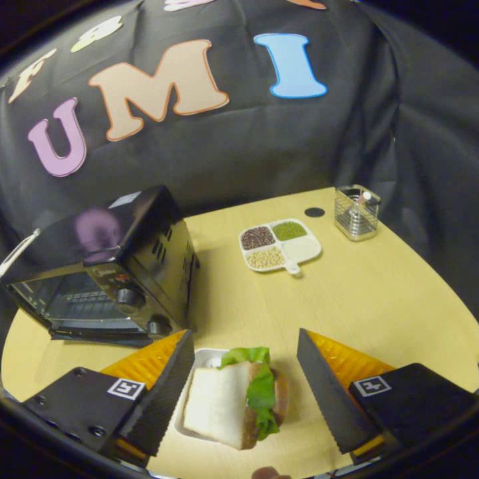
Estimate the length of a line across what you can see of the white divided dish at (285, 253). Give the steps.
Actual span: about 16.0 cm
Opposite edges: (243, 257), (317, 240)
Span in pixels = sqrt((317 - 243)^2 + (257 - 240)^2) = 76 px
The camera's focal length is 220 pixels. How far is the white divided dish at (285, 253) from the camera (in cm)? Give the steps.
Distance = focal length * actual span / span in pixels = 220 * 16.0 / 76 = 46.3 cm
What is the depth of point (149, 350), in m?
0.104
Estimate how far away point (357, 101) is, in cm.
47.8
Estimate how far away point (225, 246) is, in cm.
49.2
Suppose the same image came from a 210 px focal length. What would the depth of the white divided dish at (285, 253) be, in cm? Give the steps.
Distance = focal length * actual span / span in pixels = 210 * 16.0 / 76 = 44.2 cm
